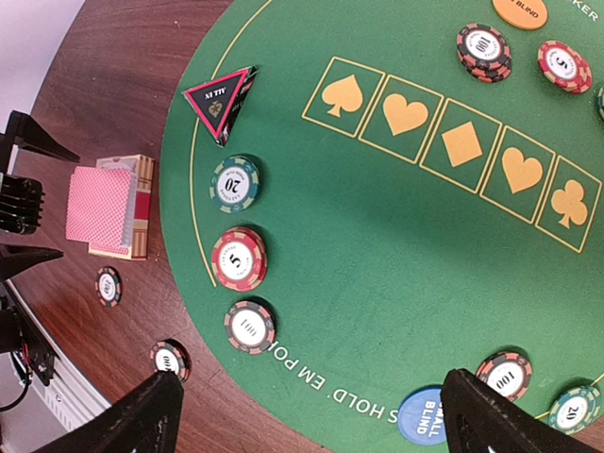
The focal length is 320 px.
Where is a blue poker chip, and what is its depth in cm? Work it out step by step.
Position in the image: (236, 178)
Edge pixels: (215, 204), (254, 165)
Span in pixels = sqrt((254 - 215)^2 + (204 - 165)^2) = 55 px
Actual span ≈ 4.0 cm
Depth = focal length * actual span / span in pixels = 320 * 4.0 / 55 = 23.3 cm
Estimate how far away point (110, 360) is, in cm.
27.1
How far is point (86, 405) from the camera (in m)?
0.282
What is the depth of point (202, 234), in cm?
24.2
